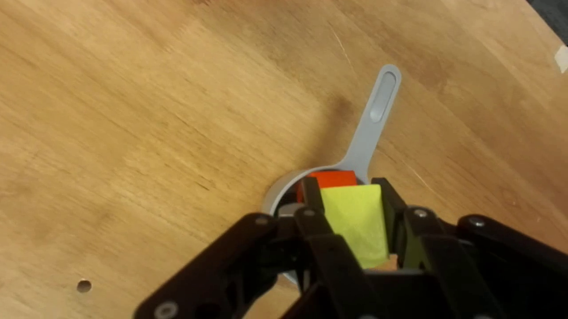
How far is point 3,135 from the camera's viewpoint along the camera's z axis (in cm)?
22.4

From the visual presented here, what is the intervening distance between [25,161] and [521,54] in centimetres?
45.6

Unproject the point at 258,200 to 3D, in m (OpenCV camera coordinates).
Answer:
(-0.022, 0.033, 0.274)

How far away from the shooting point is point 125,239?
24.7cm

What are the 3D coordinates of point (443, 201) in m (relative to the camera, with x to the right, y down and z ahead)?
(0.156, 0.040, 0.323)

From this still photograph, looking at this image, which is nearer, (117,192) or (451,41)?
(117,192)

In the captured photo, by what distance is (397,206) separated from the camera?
13.6 centimetres

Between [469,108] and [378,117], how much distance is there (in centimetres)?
14.8

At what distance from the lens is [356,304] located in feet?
0.241

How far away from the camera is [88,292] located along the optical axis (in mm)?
242

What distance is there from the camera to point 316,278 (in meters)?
0.090

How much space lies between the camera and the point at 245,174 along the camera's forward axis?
269 millimetres

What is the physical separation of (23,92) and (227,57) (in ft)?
0.473

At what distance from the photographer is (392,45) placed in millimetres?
300

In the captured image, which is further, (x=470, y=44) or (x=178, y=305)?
(x=470, y=44)

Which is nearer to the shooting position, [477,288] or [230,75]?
[477,288]

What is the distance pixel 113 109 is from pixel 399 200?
0.690 feet
